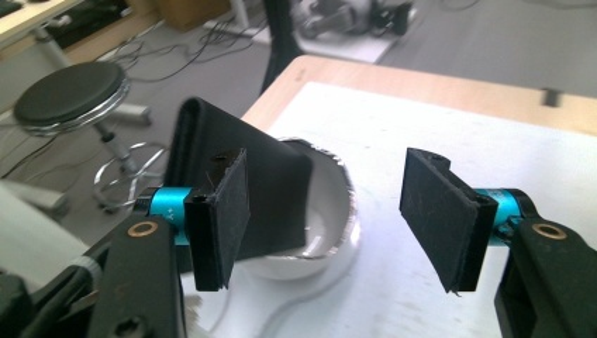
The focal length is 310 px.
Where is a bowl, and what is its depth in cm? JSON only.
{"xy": [332, 224], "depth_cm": 33.3}
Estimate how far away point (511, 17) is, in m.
1.779
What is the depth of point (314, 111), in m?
0.497
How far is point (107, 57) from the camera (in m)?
2.142
